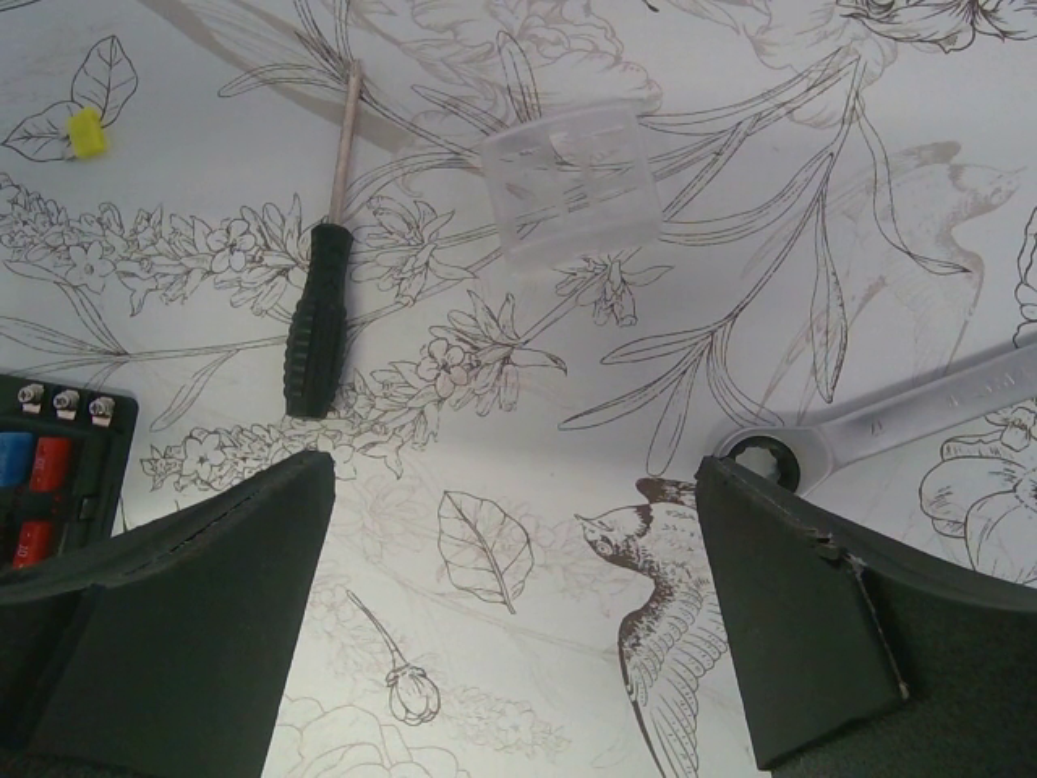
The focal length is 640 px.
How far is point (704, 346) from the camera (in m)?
0.238
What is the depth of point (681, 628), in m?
0.229
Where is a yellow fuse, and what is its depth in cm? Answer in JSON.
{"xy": [88, 138], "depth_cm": 26.4}
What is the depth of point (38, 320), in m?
0.260
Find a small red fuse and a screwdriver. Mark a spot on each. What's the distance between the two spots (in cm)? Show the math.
Small red fuse: at (52, 461), depth ≈ 22.7 cm
Screwdriver: at (315, 355), depth ≈ 23.2 cm
Offset across the image ≈ 10.1 cm
Depth offset = 23.2 - 22.7 = 0.5 cm
Total distance = √(offset across the image² + depth offset²) = √(10.1² + 0.5²) = 10.1 cm
